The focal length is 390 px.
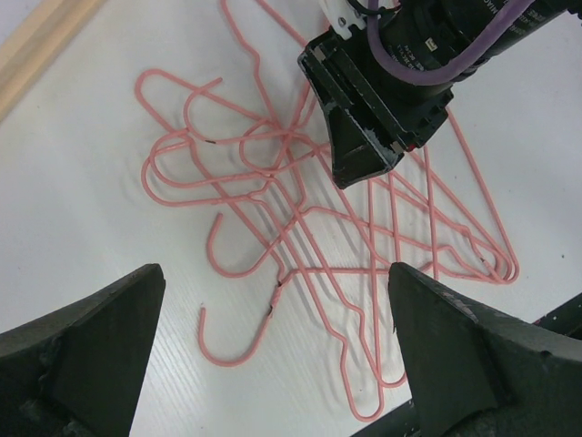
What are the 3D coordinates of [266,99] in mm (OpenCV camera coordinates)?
(-23, -113, 373)

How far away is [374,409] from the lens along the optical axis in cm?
37.5

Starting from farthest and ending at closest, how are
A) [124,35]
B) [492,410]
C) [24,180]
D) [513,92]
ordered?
[513,92] → [124,35] → [24,180] → [492,410]

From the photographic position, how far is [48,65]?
0.34 metres

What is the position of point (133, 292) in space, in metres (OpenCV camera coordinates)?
(-0.047, 0.022, 0.115)

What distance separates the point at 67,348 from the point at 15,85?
1.096 ft

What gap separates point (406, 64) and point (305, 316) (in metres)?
0.23

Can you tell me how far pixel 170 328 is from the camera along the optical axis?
0.35m

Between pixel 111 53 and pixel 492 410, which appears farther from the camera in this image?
pixel 111 53

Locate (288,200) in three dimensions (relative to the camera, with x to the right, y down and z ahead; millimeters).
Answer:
(-2, -17, 370)

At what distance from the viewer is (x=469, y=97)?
1.368ft

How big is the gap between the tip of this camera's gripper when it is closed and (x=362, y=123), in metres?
0.16

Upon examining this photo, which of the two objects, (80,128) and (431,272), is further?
(431,272)

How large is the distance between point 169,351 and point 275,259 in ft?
0.41

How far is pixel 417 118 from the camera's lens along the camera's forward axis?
0.26 meters

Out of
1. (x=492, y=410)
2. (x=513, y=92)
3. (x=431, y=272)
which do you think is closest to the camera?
(x=492, y=410)

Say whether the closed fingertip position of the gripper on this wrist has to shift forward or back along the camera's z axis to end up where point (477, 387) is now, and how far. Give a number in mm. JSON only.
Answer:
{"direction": "back", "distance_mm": 66}

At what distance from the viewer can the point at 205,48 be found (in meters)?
0.37

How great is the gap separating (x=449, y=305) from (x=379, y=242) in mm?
292

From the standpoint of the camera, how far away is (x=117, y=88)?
13.80 inches

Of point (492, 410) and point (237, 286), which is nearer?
point (492, 410)

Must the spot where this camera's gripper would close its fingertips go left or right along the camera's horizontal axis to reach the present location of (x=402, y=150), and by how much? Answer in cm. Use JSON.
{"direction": "right", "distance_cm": 8.0}

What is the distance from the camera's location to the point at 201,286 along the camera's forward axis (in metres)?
0.35

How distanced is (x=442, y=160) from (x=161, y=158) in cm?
27.8

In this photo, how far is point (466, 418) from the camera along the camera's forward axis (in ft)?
0.29

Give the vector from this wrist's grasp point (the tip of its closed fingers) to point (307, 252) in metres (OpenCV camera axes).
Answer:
(0.022, 0.013, 0.224)

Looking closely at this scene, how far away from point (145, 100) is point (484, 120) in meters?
0.34
